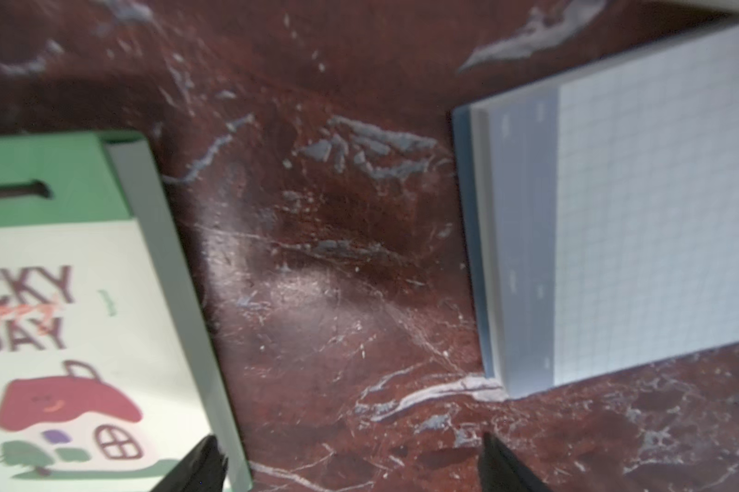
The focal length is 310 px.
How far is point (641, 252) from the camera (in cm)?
8.8
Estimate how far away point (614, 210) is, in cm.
8.2
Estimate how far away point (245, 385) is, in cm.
12.4
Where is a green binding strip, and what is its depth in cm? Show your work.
Location: (60, 158)
Opposite edges: (24, 135), (29, 224)
Apparent size = √((29 - 24)² + (224 - 135)²) = 89 px
Real size ≈ 2.1 cm
Distance = focal length · real size / apparent size = 310 · 2.1 / 89 = 7.3 cm
